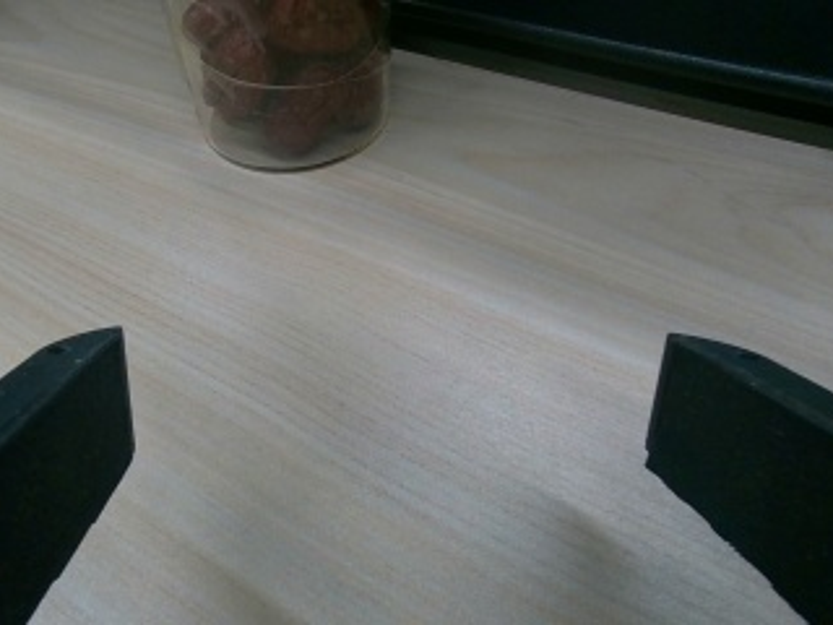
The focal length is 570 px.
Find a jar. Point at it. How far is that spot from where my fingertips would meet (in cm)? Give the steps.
Where the fingertips would meet: at (382, 345), depth ≈ 11.2 cm
Jar: at (282, 58), depth ≈ 15.6 cm
Forward = object depth - fingertip depth = 15.6 - 11.2 = 4.4 cm
Right of the fingertips ≈ -2.4 cm
Down from the fingertips ≈ -7.7 cm
Distance = √(forward² + right² + down²) = √(4.4² + (-2.4)² + (-7.7)²) = 9.2 cm
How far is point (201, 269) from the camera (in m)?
0.158
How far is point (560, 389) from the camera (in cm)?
12.7
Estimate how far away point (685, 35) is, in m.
0.180
